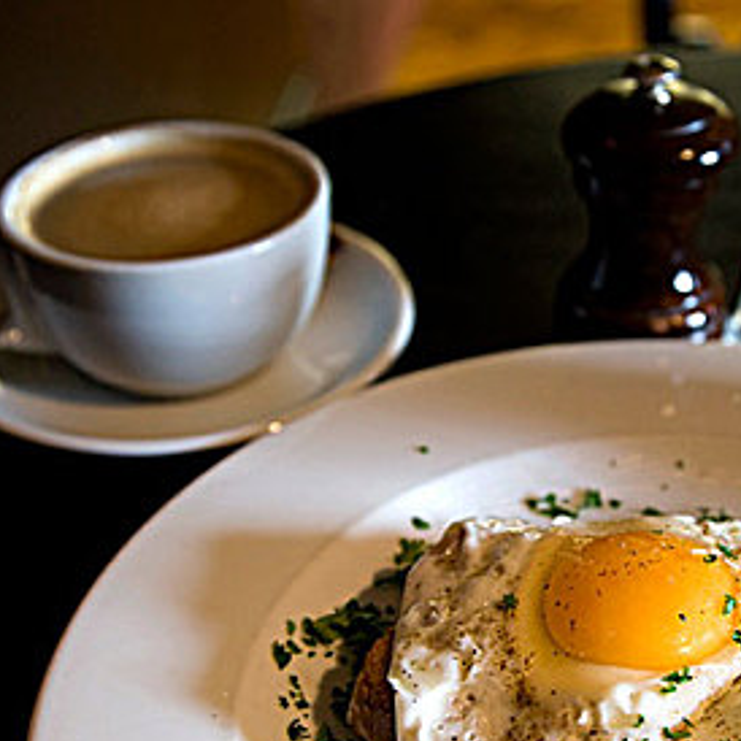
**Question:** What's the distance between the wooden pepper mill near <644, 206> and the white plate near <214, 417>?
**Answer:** Roughly 14.2 centimeters in a straight line.

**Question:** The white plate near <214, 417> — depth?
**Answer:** It's about 62.5 centimeters away.

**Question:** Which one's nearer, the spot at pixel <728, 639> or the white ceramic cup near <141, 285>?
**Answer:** Looks like the spot at pixel <728, 639>.

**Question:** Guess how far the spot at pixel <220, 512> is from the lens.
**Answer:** 55.8 centimeters, roughly.

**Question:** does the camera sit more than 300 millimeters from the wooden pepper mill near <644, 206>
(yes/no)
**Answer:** yes

